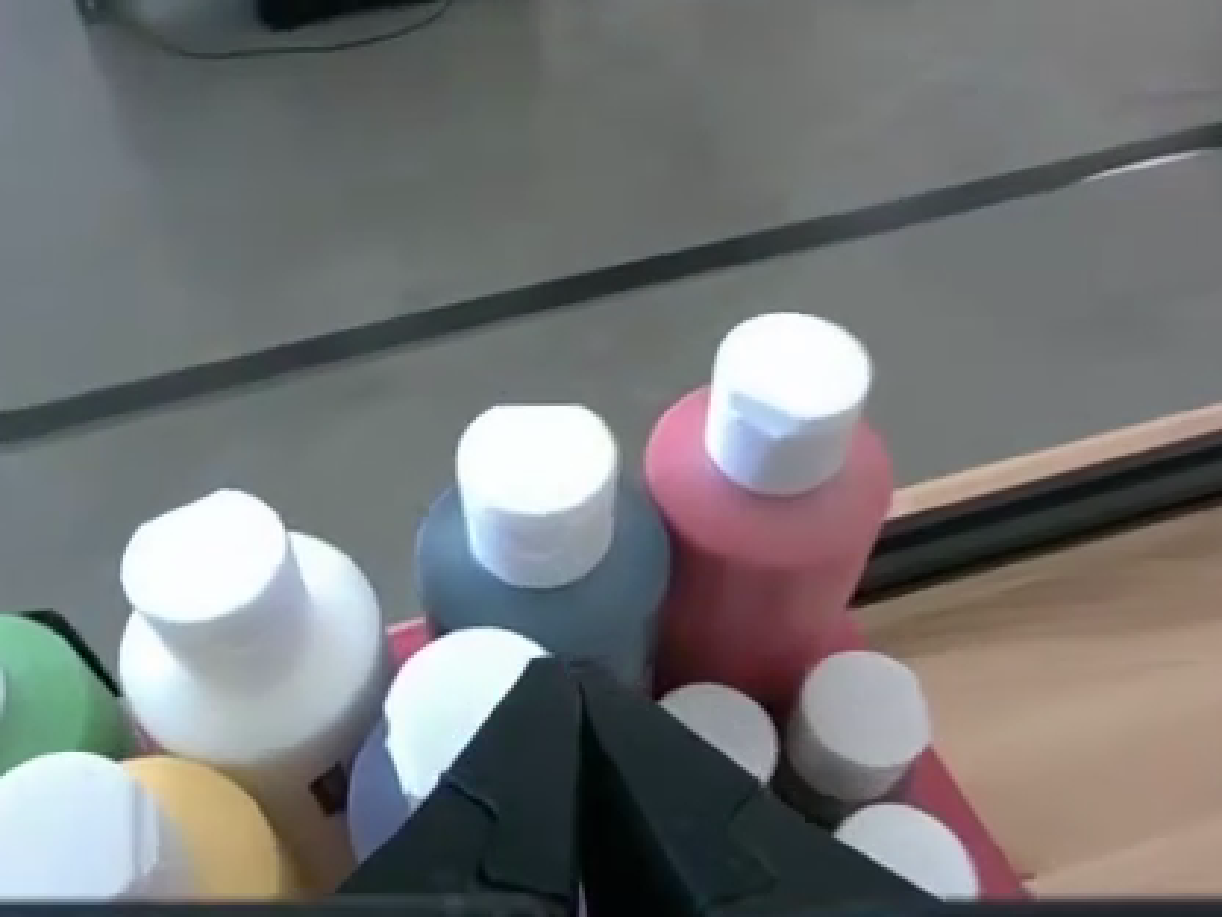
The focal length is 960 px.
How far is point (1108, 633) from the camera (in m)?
0.314
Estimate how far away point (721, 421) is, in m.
0.178
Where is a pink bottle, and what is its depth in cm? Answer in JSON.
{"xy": [765, 457], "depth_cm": 17.4}
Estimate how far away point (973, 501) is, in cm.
32.8
